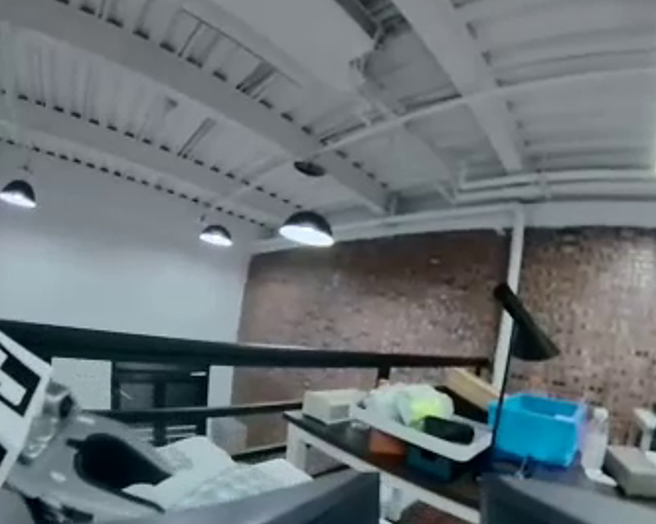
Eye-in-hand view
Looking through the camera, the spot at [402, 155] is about 3.18 meters away.
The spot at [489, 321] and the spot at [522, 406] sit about 1.78 meters from each other.
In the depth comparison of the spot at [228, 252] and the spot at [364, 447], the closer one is the spot at [364, 447].
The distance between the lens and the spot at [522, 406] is 0.97 meters.
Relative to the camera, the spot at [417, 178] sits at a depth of 3.51 meters.
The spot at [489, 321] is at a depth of 2.58 meters.
